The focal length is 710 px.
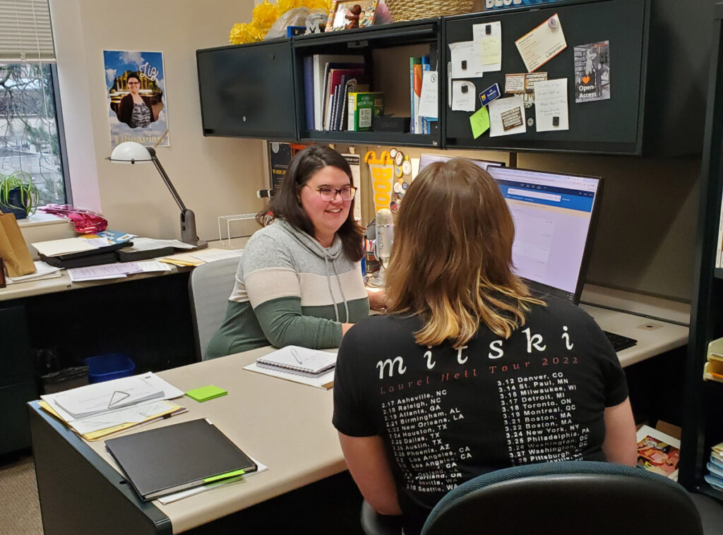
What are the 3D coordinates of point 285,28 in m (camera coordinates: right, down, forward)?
(-0.31, -0.99, 2.93)

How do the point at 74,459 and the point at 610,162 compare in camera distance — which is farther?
the point at 610,162

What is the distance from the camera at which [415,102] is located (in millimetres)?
2463

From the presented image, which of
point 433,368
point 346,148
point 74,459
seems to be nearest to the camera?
point 433,368

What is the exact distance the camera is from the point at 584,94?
190cm

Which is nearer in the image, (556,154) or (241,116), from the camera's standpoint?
(556,154)

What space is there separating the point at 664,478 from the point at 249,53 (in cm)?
264

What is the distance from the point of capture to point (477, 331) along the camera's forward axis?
3.79 feet

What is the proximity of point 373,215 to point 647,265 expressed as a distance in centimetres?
124

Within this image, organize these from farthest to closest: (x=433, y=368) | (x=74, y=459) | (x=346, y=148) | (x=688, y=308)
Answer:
(x=346, y=148) → (x=688, y=308) → (x=74, y=459) → (x=433, y=368)

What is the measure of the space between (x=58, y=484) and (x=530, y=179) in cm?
153

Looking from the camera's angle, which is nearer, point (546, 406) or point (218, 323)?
point (546, 406)

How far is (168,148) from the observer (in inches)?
143

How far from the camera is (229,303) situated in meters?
2.20

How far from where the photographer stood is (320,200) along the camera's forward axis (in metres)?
2.19

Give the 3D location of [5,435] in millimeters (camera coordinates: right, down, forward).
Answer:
(-1430, 673, 2850)

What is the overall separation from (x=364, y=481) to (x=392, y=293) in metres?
0.35

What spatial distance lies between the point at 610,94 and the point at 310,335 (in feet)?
3.38

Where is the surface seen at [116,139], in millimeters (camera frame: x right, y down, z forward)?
(-1193, -625, 3461)

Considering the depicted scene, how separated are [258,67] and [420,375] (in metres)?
2.25

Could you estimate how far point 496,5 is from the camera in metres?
2.11

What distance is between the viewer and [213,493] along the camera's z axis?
1.29 m

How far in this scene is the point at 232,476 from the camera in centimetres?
133
